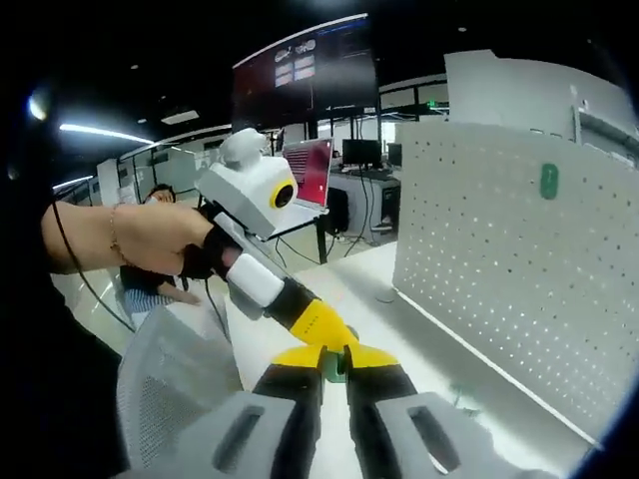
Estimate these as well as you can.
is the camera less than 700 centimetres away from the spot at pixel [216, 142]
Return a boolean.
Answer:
True
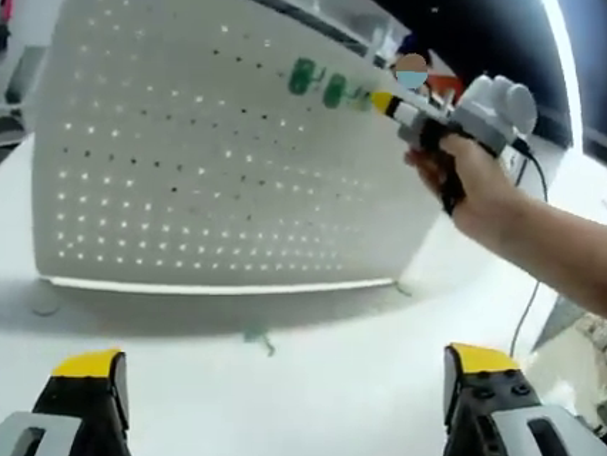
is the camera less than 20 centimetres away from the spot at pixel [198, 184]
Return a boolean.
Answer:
False
